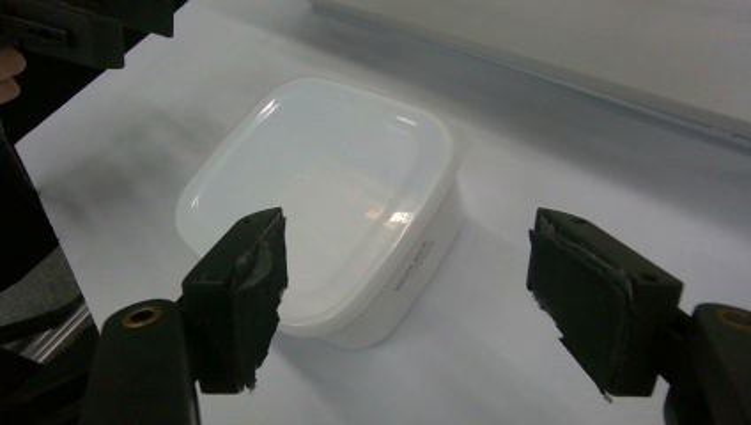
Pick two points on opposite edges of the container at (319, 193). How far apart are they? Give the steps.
Actual size ≈ 13.3 cm
Edge pixels: (242, 121), (425, 283)
Size in the image = √((425 − 242)² + (283 − 121)²) = 244 px
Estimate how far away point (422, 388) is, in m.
0.183
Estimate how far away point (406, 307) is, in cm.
20.3
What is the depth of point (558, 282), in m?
0.080
